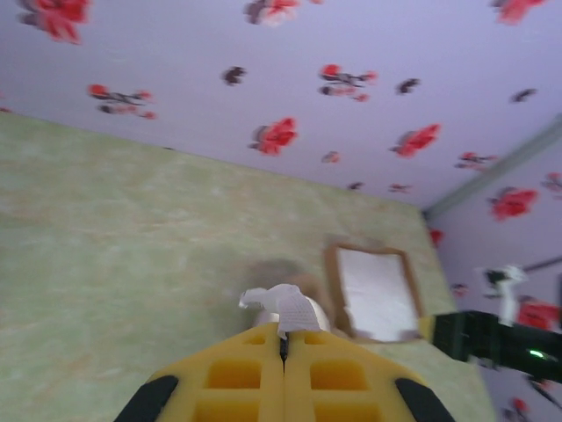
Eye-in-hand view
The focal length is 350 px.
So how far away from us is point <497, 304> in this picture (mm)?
880

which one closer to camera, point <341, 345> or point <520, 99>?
point <341, 345>

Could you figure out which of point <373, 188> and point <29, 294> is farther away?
point <373, 188>

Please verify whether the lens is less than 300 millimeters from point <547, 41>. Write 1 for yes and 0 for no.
0

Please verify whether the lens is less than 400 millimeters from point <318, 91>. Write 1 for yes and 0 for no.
0

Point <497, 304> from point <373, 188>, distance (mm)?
433

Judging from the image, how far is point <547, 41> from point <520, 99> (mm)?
134

